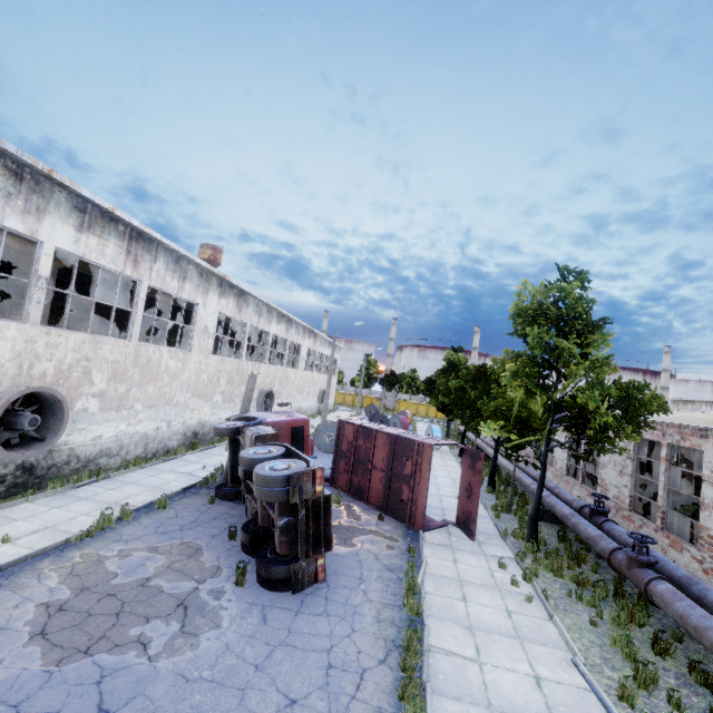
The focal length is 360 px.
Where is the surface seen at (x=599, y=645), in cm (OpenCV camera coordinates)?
(530, 629, 776)

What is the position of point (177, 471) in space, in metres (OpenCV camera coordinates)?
(-7.86, 5.07, 15.67)

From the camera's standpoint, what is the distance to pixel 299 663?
6207mm

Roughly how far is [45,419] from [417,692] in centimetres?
1332

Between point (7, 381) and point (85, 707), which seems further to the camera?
point (7, 381)

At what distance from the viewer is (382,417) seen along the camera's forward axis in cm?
3697

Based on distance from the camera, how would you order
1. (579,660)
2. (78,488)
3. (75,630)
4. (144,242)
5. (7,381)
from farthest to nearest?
(144,242)
(78,488)
(7,381)
(579,660)
(75,630)

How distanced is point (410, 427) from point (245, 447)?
37.1 m

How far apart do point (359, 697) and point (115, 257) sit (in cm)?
1543

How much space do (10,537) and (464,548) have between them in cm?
1261

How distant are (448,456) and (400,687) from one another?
79.6ft

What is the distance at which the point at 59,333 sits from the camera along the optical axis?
1198cm

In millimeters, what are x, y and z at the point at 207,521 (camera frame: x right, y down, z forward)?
(-4680, 5206, 11219)

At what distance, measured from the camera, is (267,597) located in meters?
7.88

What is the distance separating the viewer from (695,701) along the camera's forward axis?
655 centimetres

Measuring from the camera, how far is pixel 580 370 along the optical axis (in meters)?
11.2

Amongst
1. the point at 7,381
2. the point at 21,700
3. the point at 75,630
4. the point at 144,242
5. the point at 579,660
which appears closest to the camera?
the point at 21,700

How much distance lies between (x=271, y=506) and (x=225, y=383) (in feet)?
49.1

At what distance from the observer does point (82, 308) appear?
3228 cm

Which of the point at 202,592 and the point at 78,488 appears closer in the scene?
the point at 202,592

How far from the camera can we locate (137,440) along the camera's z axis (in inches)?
630

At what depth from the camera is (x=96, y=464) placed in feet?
46.0

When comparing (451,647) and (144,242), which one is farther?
(144,242)
